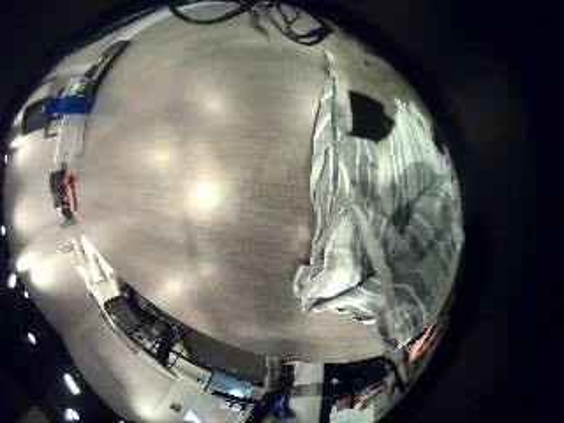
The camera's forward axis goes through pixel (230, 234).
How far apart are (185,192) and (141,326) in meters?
1.52

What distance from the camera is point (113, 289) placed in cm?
87.6

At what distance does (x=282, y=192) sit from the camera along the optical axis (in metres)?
0.12

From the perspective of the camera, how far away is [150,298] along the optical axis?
29.2cm

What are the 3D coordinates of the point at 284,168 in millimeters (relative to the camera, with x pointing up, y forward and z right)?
(61, 107, 50)

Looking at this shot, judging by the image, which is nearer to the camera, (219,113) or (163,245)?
(219,113)

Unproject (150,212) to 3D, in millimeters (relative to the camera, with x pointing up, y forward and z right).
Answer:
(34, 184, -122)

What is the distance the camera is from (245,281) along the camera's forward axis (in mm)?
164

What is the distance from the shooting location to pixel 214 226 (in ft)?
0.50

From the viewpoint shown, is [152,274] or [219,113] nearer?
[219,113]

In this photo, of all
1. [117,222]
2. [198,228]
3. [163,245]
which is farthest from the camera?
[117,222]

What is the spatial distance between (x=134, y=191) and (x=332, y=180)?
263 mm

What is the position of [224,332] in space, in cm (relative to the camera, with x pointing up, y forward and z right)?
(-19.5, 22.6, -1.0)

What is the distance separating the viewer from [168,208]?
169 mm

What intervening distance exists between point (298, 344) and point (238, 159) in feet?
0.99

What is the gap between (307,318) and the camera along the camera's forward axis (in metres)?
0.15

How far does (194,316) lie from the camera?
240mm

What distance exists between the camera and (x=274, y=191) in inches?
4.63

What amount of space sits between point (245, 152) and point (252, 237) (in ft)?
0.28

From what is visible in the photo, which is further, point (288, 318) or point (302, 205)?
point (288, 318)

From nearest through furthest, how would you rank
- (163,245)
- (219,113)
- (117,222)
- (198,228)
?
(219,113) < (198,228) < (163,245) < (117,222)

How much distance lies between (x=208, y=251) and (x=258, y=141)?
0.14 m

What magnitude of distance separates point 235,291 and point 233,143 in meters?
0.18
